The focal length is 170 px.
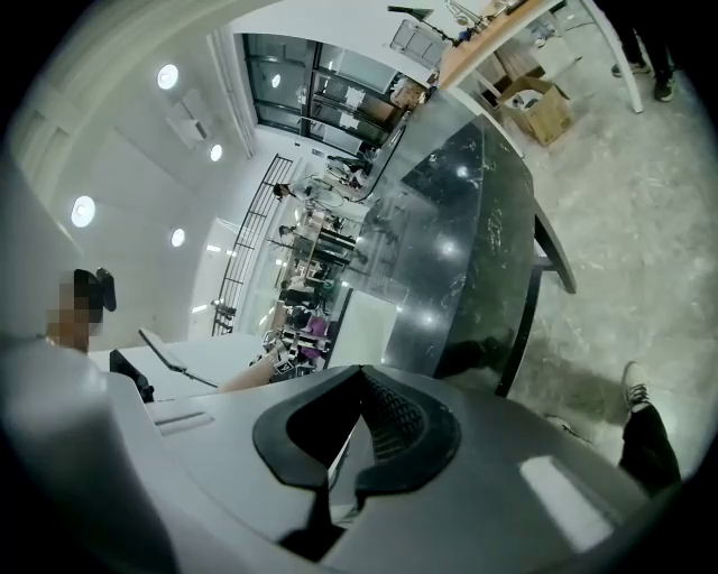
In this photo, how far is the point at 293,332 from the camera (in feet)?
1.755

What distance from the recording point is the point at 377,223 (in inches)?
17.83

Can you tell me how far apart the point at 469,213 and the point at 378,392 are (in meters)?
0.180

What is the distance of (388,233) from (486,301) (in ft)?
0.807

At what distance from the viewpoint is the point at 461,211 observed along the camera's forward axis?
0.163 m

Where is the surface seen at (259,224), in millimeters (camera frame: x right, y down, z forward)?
(-3483, -2053, 5102)

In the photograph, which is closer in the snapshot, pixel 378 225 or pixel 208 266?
pixel 378 225

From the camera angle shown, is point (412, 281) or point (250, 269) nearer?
point (412, 281)

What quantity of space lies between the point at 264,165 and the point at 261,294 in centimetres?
463.3

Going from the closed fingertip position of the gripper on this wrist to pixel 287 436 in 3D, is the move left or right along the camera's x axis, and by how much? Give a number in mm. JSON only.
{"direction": "left", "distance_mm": 17}

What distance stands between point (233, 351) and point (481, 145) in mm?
3859

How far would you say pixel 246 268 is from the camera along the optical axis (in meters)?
5.050

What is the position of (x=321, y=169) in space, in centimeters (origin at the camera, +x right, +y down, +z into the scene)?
(-150.7, -427.0, 550.4)

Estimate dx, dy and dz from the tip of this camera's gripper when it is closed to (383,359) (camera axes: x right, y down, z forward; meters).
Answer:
(0.035, 0.048, 0.113)

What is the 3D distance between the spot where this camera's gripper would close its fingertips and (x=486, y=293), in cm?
14.5

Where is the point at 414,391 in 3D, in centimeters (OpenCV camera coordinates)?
(2.4, 4.9, 6.8)

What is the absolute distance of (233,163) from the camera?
4241 mm

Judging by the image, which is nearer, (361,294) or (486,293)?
(486,293)

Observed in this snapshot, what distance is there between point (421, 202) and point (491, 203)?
0.408 feet

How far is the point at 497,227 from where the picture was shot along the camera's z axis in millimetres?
150

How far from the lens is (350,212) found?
2.376 metres

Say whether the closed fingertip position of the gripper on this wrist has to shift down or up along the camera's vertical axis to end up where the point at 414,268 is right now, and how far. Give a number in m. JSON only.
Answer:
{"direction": "up", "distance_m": 0.075}

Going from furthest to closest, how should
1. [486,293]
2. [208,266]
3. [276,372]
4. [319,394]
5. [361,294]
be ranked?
[208,266] > [276,372] > [361,294] > [486,293] > [319,394]

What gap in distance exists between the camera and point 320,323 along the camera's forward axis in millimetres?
619

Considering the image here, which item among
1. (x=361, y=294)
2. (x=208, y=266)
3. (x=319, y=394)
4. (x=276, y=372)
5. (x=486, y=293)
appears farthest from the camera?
(x=208, y=266)

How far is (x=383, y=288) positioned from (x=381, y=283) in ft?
0.054

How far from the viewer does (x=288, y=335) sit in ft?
1.718
